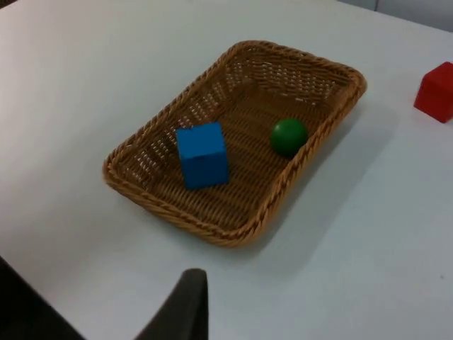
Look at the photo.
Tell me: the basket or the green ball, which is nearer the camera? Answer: The green ball
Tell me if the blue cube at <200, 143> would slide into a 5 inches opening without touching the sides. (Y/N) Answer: Y
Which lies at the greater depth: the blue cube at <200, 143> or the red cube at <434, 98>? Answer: The red cube
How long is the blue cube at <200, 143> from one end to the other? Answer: 2.7 inches
